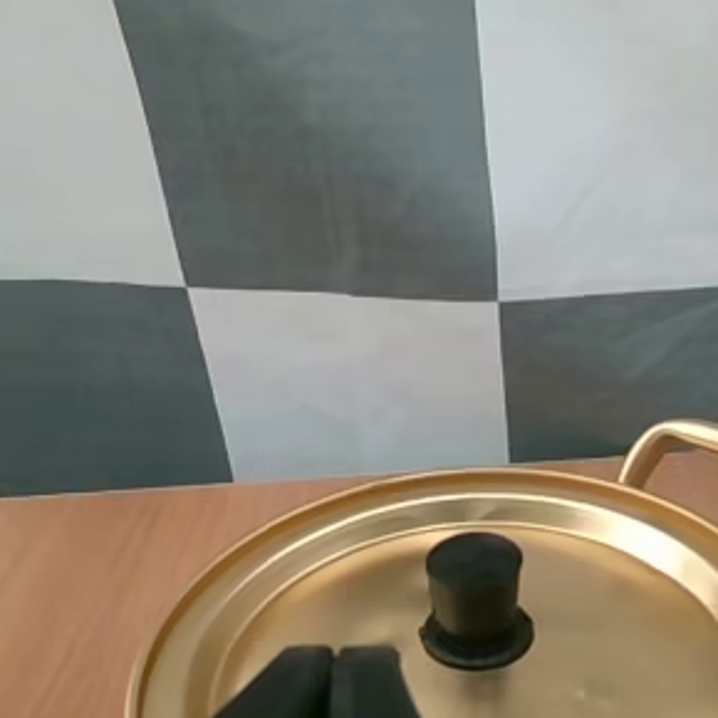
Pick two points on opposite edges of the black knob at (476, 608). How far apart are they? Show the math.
Real size ≈ 3.3 cm
Opposite edges: (476, 533), (476, 669)
Size in the image = 669 - 533 = 136 px
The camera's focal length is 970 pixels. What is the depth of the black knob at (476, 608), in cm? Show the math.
Depth = focal length · real size / size in the image = 970 · 3.3 / 136 = 23.5 cm
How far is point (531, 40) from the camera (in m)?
0.418
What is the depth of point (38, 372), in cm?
52.3
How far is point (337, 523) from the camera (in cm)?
30.1
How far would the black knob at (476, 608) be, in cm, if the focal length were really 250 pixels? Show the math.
Depth = focal length · real size / size in the image = 250 · 3.3 / 136 = 6.1 cm
